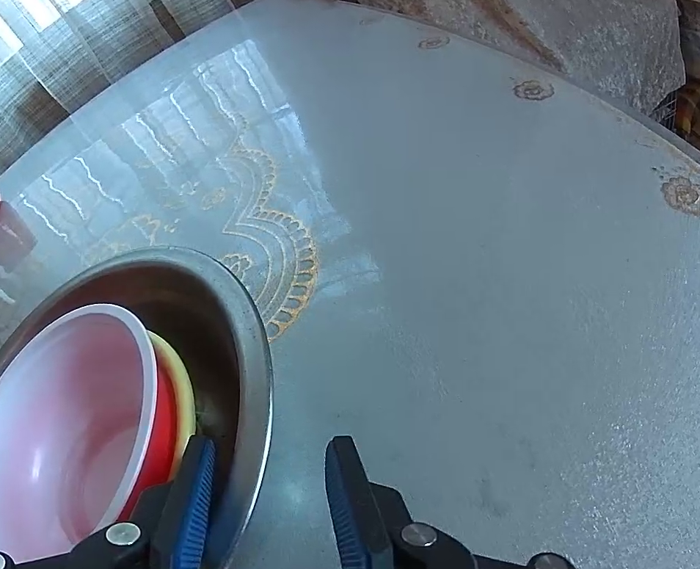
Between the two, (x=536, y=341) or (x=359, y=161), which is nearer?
(x=536, y=341)

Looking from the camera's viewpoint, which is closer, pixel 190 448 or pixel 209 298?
pixel 190 448

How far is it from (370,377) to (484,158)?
13.4cm

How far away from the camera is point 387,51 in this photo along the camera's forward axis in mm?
353

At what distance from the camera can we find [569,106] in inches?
9.20

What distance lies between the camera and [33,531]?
0.433 ft

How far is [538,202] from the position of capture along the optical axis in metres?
0.197

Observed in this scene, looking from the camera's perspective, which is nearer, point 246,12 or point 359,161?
point 359,161

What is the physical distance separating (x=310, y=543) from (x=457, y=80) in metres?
0.289

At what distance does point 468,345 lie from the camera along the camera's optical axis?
0.540ft

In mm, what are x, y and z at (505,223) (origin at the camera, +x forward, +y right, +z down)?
(195, 71, -28)

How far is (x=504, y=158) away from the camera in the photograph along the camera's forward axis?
22.2 cm

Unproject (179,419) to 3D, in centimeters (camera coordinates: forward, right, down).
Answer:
(12.3, -5.0, 4.0)

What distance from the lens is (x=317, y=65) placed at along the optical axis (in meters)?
0.380

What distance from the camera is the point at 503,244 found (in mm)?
189

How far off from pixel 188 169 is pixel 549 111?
0.867 feet

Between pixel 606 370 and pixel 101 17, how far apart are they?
1.131m
